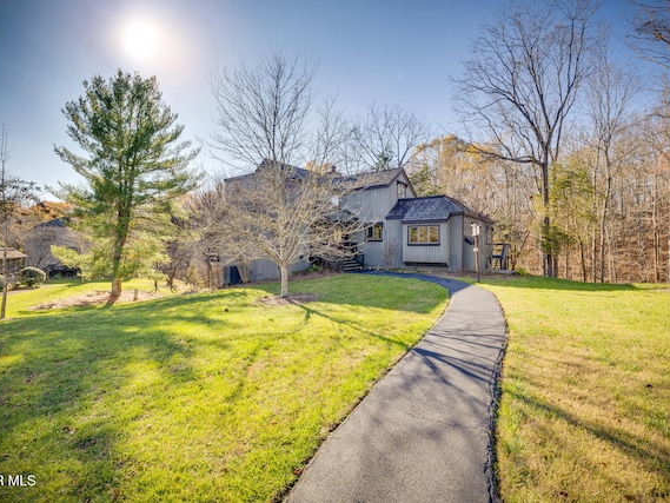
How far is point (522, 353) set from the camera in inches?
189

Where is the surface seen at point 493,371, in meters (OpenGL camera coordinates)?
(2.43, -1.82, -4.24)

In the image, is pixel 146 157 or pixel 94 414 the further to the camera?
pixel 146 157

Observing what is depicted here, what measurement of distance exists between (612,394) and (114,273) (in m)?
18.4

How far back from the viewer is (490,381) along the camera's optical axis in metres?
3.97

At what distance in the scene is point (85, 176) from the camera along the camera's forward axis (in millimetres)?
14773

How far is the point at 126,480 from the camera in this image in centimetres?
262

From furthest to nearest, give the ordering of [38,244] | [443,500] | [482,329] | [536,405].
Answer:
[38,244]
[482,329]
[536,405]
[443,500]

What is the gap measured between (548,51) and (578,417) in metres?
21.8

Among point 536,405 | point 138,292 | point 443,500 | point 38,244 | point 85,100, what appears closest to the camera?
point 443,500

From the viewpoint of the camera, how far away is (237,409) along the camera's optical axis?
141 inches

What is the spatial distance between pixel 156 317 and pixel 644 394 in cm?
1021

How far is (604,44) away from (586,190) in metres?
8.42

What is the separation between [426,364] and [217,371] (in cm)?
332

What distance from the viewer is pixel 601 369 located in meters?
4.09

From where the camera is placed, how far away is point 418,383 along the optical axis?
4.00 m

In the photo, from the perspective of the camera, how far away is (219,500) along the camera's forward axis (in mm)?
2381

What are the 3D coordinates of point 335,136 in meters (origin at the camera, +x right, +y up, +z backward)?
(0.05, 4.13, -10.35)

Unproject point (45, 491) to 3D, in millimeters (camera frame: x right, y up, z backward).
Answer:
(-2381, -1988, -2534)

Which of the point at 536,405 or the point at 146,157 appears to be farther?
the point at 146,157

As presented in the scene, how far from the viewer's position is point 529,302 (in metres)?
8.54

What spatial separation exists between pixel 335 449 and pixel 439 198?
18140mm

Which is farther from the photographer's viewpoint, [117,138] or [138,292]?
[138,292]
